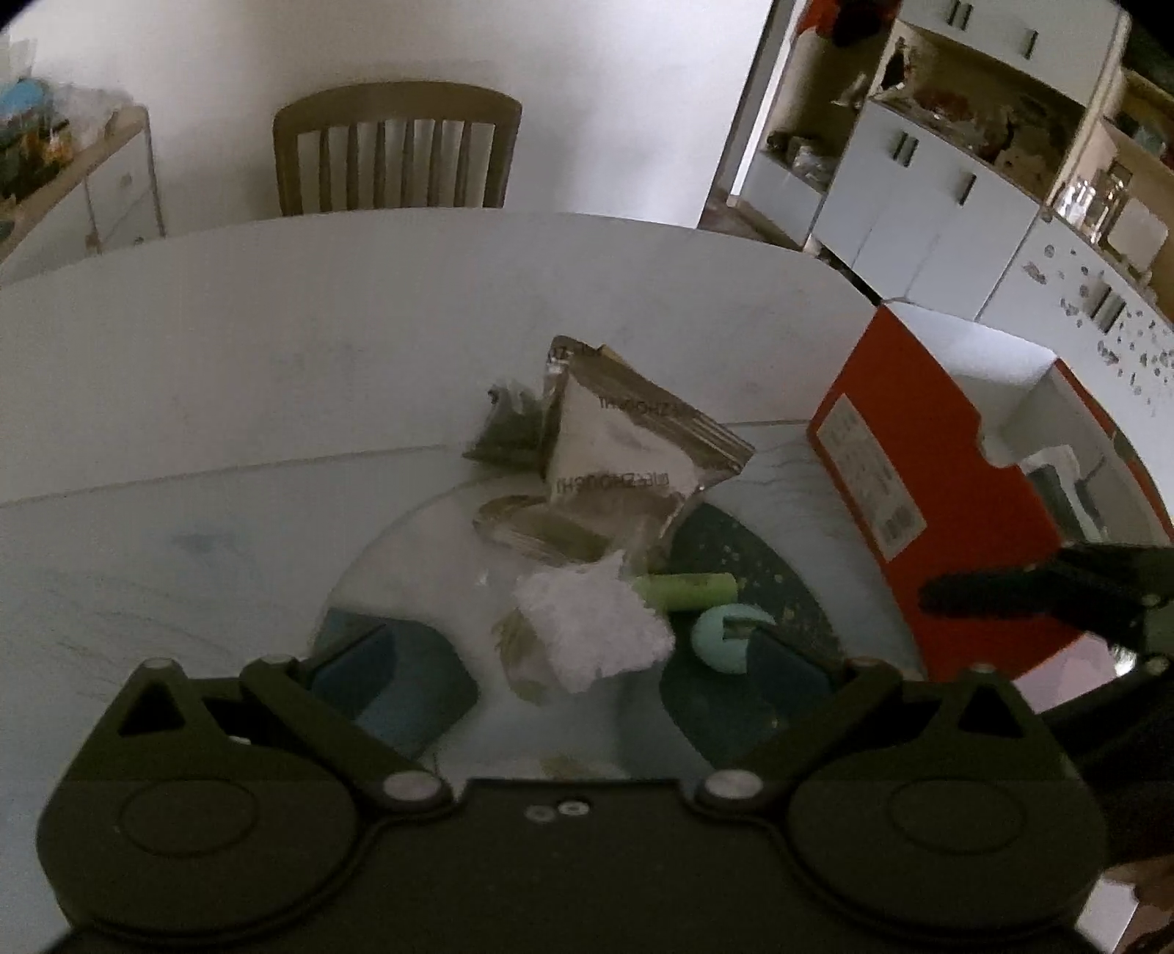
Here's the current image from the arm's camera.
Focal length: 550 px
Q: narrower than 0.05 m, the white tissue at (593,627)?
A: Yes.
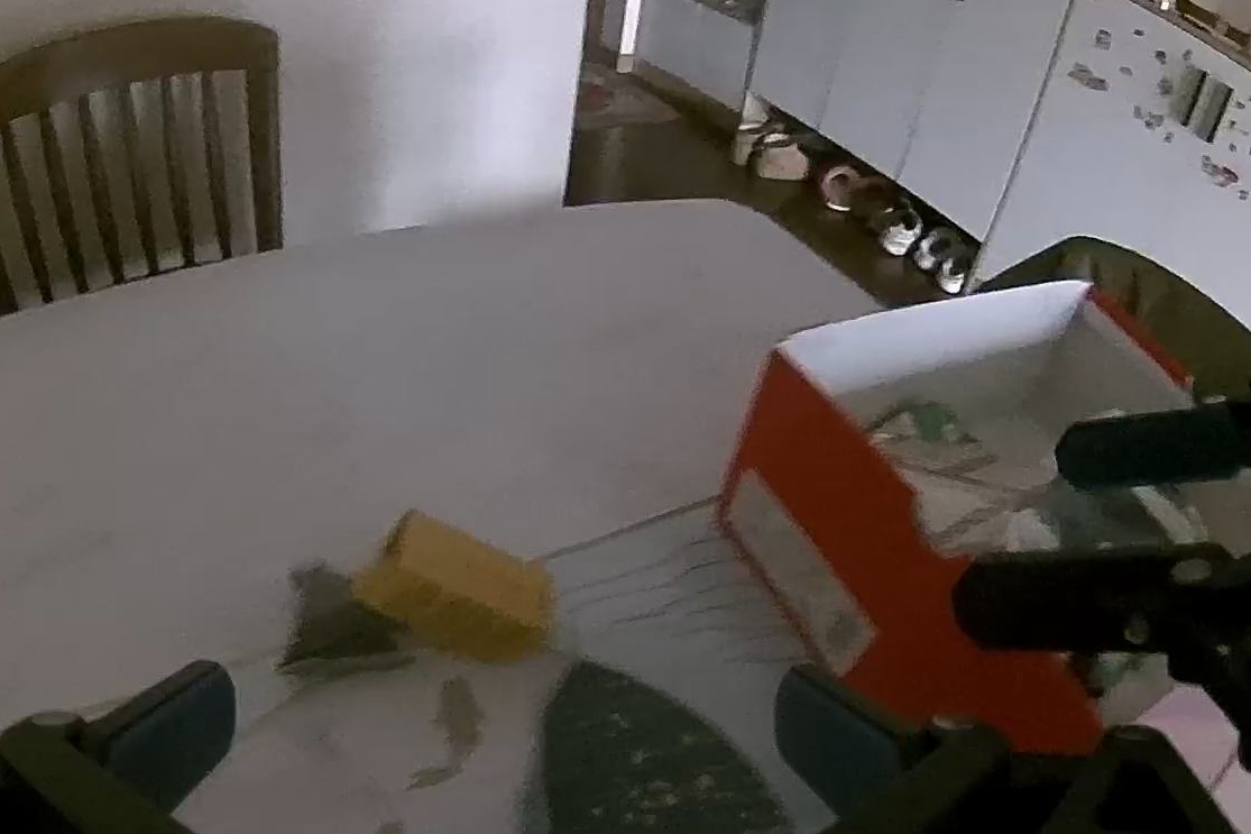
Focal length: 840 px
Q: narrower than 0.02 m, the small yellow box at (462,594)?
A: No.
